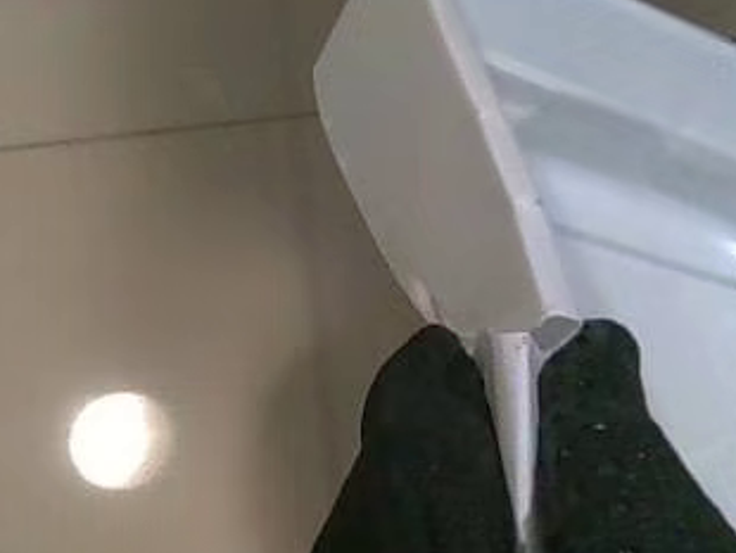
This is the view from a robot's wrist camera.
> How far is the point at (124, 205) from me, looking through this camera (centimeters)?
80.9 cm
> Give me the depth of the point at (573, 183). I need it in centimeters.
19.4 cm
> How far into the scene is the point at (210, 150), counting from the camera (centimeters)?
82.1 cm
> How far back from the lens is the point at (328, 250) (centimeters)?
78.8 cm
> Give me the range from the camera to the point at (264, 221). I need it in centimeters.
79.9 cm
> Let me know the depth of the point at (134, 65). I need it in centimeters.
84.5 cm
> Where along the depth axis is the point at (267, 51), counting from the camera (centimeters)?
84.4 cm
